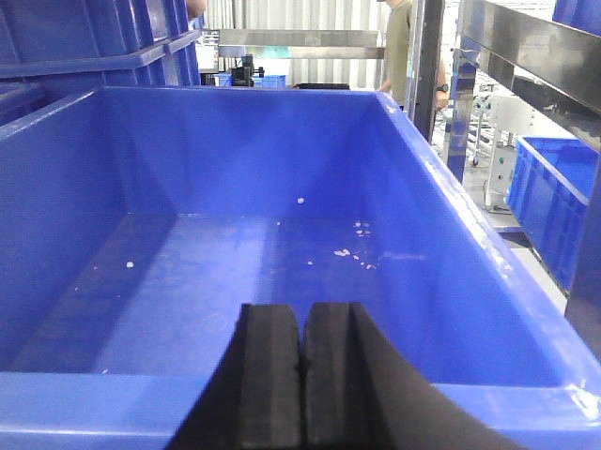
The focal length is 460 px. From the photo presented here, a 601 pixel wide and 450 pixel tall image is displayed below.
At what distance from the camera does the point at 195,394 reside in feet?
0.46

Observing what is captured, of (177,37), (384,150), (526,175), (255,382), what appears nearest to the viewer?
(255,382)

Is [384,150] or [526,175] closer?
[384,150]

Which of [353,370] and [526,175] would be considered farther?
[526,175]

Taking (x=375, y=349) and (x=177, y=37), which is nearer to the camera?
(x=375, y=349)

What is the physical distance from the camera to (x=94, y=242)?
51.1cm

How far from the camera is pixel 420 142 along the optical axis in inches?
15.05

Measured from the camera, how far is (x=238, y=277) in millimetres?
482

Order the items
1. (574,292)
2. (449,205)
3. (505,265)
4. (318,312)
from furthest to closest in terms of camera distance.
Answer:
(574,292) > (449,205) > (505,265) > (318,312)

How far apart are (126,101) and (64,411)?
0.47 meters

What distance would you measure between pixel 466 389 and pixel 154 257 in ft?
1.39

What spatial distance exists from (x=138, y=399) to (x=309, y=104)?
45.2 cm

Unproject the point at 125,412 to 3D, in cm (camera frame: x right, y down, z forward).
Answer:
(-4.9, 5.7, 13.1)

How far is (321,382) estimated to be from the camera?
0.270 ft

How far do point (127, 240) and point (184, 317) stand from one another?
16.2 cm

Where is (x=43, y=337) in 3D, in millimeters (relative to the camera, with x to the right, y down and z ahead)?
(-218, 109, 399)

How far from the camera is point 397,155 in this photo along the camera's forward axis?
411 millimetres

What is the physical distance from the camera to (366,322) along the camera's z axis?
0.320ft

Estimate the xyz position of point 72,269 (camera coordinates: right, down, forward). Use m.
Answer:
(-0.225, 0.060, 0.465)

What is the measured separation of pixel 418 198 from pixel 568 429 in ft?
0.73

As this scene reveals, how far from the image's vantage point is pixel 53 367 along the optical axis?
1.214 ft

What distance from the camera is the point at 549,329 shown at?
6.94 inches

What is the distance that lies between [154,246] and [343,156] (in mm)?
247
